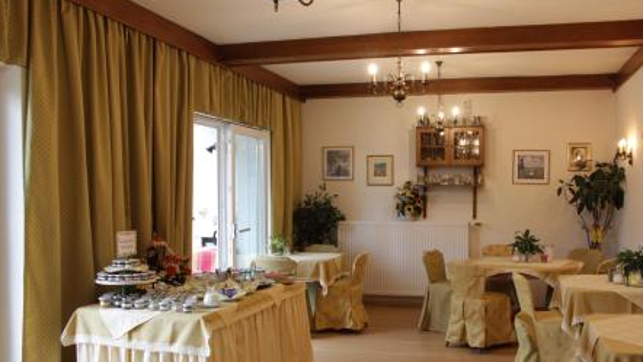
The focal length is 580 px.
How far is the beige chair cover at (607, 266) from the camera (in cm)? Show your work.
Edge pixels: (596, 273), (616, 258)
Physical span: about 23.7 cm
Apparent span = sqrt((616 - 596)^2 + (273 - 258)^2) = 25 px
Depth = focal length * physical span / apparent span = 580 * 23.7 / 25 = 549.8 cm
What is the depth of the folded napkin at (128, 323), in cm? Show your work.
Edge pixels: (99, 310), (160, 313)
Physical span: about 38.6 cm
Apparent span = sqrt((160 - 99)^2 + (313 - 310)^2) = 61 px
Depth = focal length * physical span / apparent span = 580 * 38.6 / 61 = 367.0 cm
